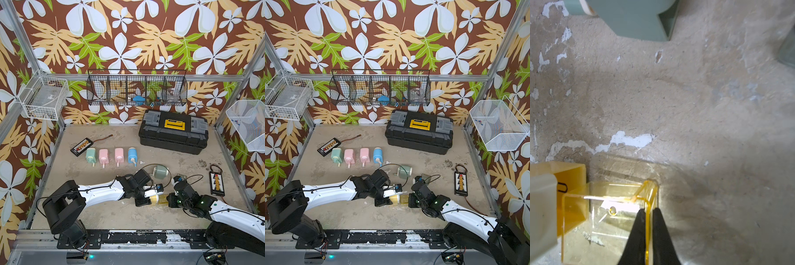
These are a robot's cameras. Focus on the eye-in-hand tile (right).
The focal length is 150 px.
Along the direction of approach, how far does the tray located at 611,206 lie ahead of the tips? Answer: 0.026 metres
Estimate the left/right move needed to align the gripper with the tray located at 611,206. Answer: 0.032 metres left
